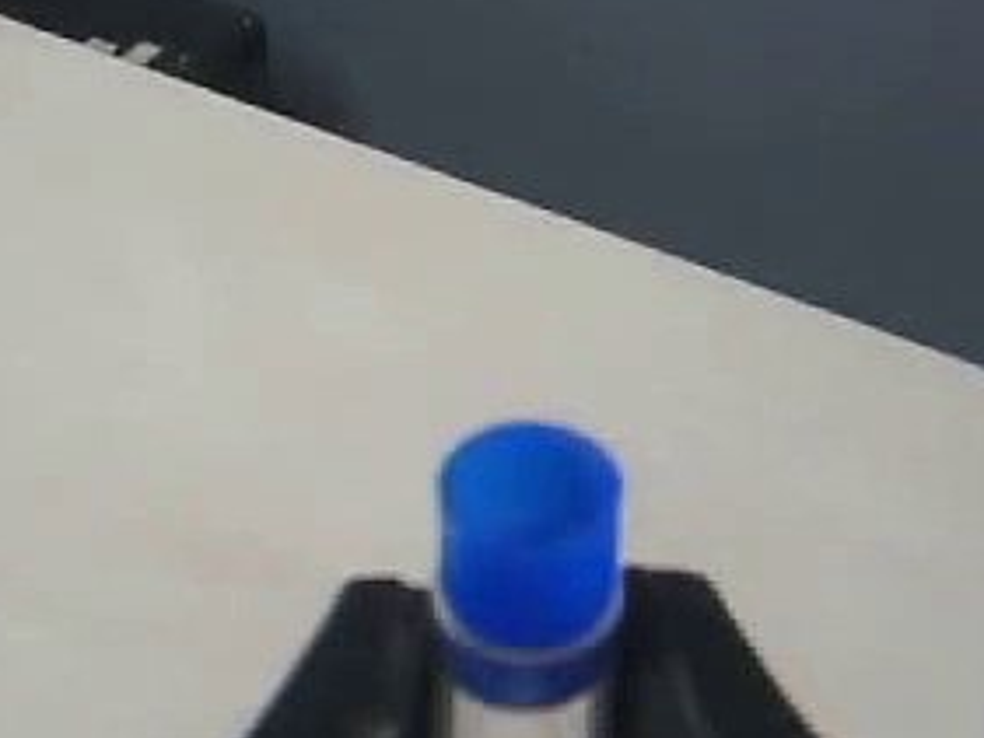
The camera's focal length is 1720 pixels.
What would you say the width of the blue cap is? I need it in cm. Leave out the unit.
1
Work out how far the blue cap is from the camera's viewpoint. I need it in cm. Leave out the unit.
11
